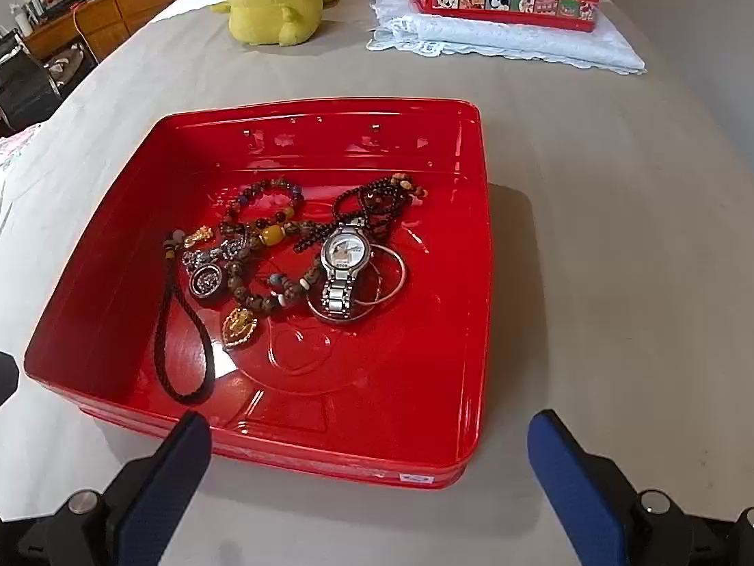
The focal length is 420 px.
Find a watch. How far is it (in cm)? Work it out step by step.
Pixel: (344, 255)
Opposite edges: (325, 312), (356, 223)
Size in pixels = sqrt((356 - 325)^2 + (312 - 223)^2) = 94 px
Physical size ≈ 5.9 cm
Distance = focal length * physical size / size in pixels = 420 * 5.9 / 94 = 26.4 cm
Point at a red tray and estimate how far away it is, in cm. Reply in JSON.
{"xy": [382, 397], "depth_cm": 22.9}
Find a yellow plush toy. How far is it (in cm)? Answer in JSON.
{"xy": [275, 2], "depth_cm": 39.7}
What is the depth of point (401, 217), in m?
0.29
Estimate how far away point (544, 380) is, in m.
0.22
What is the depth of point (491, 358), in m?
0.23
